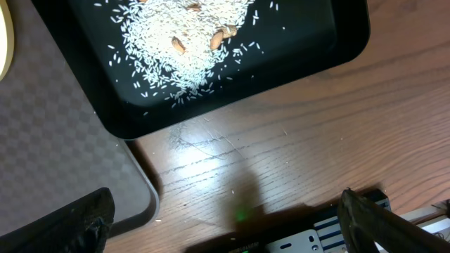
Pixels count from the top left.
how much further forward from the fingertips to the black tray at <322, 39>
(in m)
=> 0.192
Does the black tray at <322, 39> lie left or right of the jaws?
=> right
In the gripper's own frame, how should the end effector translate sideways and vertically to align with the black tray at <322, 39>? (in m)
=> right 0.107 and up 0.054
